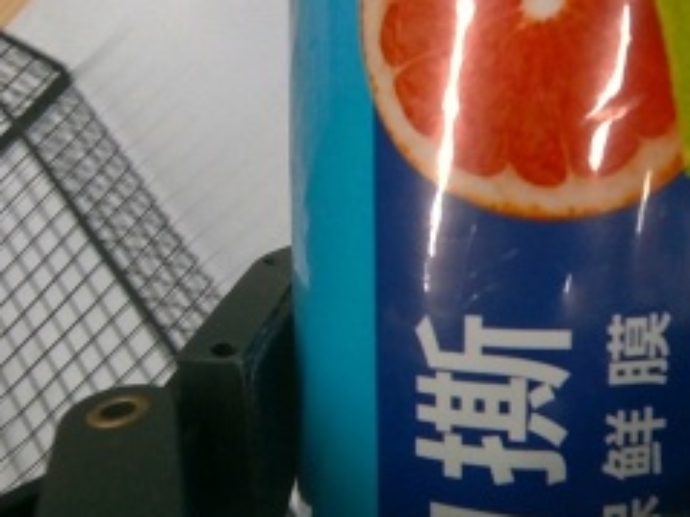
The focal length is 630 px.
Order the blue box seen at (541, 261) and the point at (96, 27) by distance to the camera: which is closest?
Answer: The blue box seen at (541, 261).
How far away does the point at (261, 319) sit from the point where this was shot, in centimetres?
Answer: Somewhere near 7.9 centimetres.
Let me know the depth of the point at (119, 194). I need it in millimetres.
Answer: 325 millimetres.
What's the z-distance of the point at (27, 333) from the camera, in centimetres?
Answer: Its depth is about 33.5 centimetres.
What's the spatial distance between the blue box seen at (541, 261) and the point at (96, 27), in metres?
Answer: About 0.351 metres apart.
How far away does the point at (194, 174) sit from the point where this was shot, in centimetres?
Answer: That's 31.1 centimetres.
